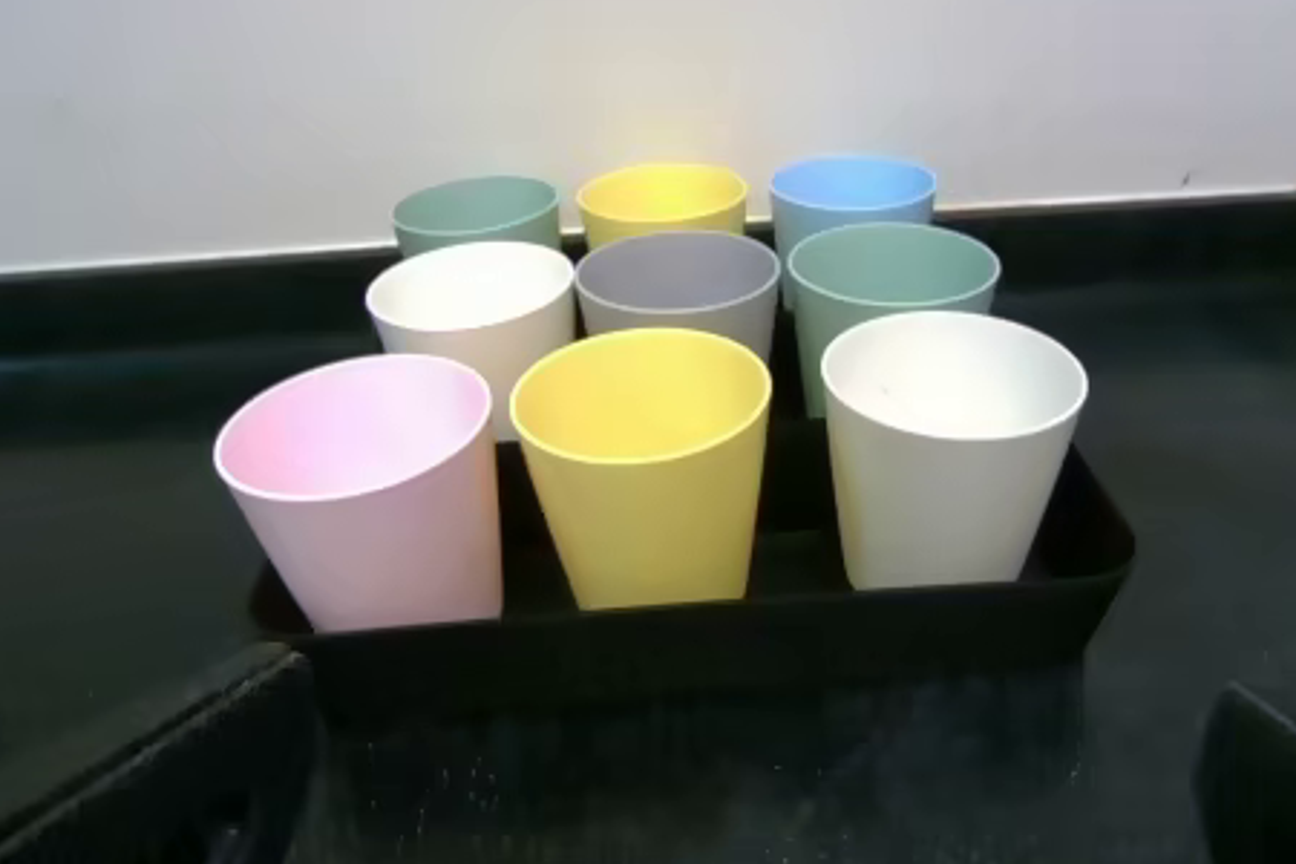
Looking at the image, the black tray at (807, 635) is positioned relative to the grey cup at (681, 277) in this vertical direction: down.
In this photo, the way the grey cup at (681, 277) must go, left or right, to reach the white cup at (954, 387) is right.
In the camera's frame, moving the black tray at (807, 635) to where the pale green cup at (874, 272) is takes 3.7 centimetres to the right, 12.1 centimetres up and 10.0 centimetres forward.
